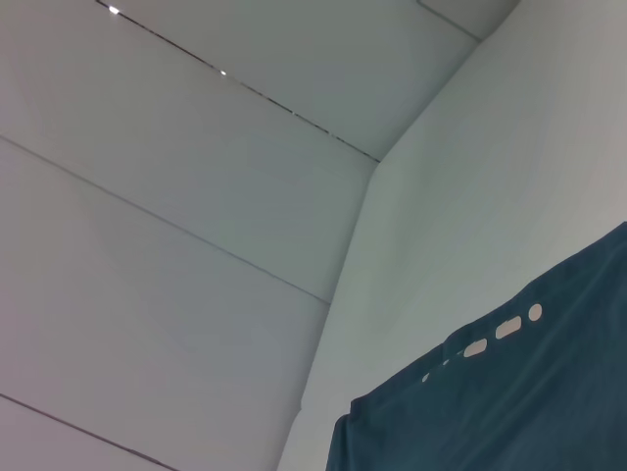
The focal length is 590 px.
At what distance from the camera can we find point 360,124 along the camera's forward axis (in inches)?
50.78

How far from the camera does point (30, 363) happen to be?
91.1 cm

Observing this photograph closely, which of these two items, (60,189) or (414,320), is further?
(60,189)

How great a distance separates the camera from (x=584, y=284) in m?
0.45

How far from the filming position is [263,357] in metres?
1.05

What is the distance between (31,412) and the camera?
0.88 meters

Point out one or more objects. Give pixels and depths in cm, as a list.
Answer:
- pale wall (177, 217): 112.1 cm
- shirt (509, 402): 46.1 cm

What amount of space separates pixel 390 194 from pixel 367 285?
223mm

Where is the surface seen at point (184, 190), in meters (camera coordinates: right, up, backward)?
(-0.261, 0.091, -1.151)

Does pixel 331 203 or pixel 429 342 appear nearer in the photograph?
pixel 429 342

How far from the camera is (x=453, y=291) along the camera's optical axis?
661mm

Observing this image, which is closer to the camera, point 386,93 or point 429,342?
point 429,342

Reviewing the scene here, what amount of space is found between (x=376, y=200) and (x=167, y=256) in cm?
42.8

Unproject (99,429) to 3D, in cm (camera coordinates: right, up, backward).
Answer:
(-33.1, -28.8, -90.2)

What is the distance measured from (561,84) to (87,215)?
2.609 ft

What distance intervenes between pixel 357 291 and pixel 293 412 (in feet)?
0.77

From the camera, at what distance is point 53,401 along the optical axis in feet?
2.94

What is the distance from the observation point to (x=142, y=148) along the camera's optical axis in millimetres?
1156
